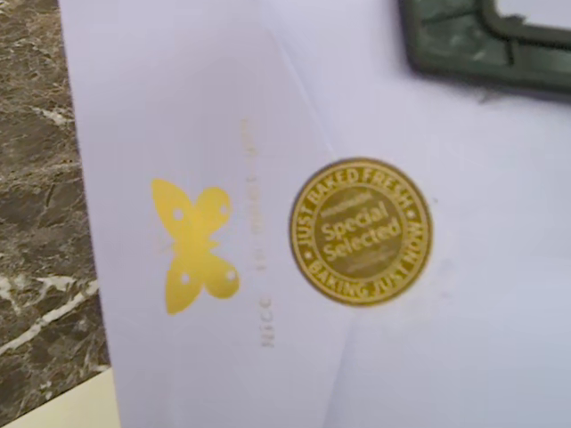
> In this picture, how far from the camera is the round gold sticker at (359, 235)? (Unit: cm)
10.2 cm.
> need width of the round gold sticker at (359, 235)
(Unit: cm)
2.4 cm.
